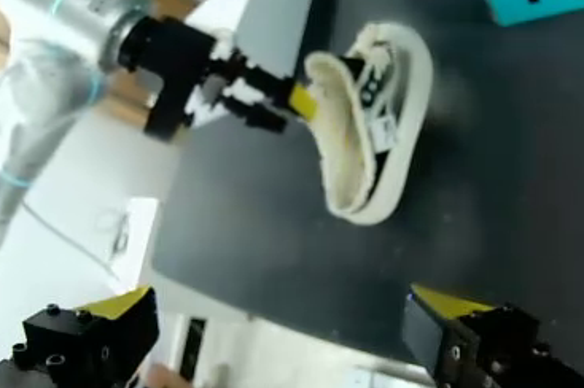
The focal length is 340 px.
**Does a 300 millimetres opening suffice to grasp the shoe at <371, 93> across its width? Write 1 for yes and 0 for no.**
1

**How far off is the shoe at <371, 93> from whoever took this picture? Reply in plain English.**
333 millimetres.

